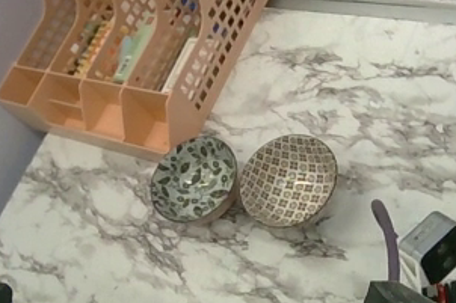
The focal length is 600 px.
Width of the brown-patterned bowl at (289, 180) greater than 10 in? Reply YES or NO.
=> NO
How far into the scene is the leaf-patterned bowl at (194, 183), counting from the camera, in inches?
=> About 30.6 in
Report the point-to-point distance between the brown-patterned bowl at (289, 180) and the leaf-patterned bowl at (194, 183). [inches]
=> About 5.4 in
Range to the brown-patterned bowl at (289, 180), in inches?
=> About 27.6 in
